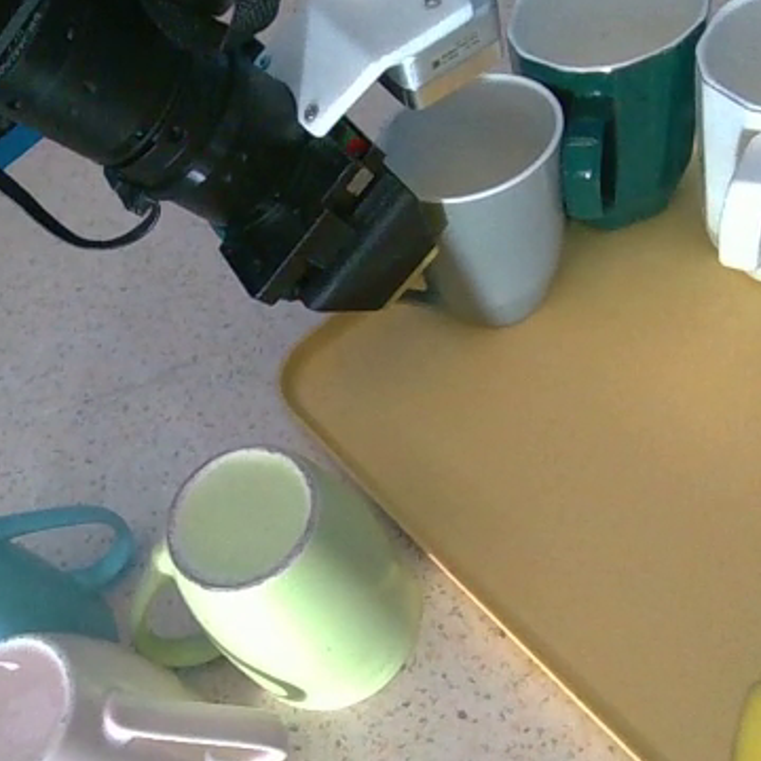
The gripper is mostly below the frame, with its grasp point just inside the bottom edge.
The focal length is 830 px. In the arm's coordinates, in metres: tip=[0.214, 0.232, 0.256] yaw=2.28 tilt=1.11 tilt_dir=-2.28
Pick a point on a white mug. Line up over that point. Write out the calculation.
White mug: at (72, 738)
Spot straight below the gripper: below the image
Error right in the image ≈ -0.128 m
Error up in the image ≈ 0.047 m
Image right, in the arm's axes = (cos(yaw), sin(yaw)) = (cos(2.28), sin(2.28)) = (-0.651, 0.759)
Image up, in the arm's axes = (-sin(yaw), cos(yaw)) = (-0.759, -0.651)
Move = error right × image right + error up × image up = -0.128 × (-0.651, 0.759) + 0.047 × (-0.759, -0.651) = (0.048, -0.128) m
Goal = tip + move = (0.214, 0.232) + (0.048, -0.128) = (0.262, 0.104) m
Length of the move = √(0.048² + (-0.128)²) = 0.137 m
Lined up before moving (within 0.02 m)? 0.137 ≥ 0.02, so no
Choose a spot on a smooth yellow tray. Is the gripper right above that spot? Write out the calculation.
Smooth yellow tray: at (681, 478)
Spot straight below the gripper: below the image
Error right in the image ≈ 0.087 m
Error up in the image ≈ 0.158 m
Image right, in the arm's axes = (cos(yaw), sin(yaw)) = (cos(2.28), sin(2.28)) = (-0.651, 0.759)
Image up, in the arm's axes = (-sin(yaw), cos(yaw)) = (-0.759, -0.651)
Move = error right × image right + error up × image up = 0.087 × (-0.651, 0.759) + 0.158 × (-0.759, -0.651) = (-0.177, -0.037) m
Goal = tip + move = (0.214, 0.232) + (-0.177, -0.037) = (0.037, 0.195) m
Length of the move = √((-0.177)² + (-0.037)²) = 0.181 m
Lined up (within 0.02 m)? 0.181 ≥ 0.02, so no
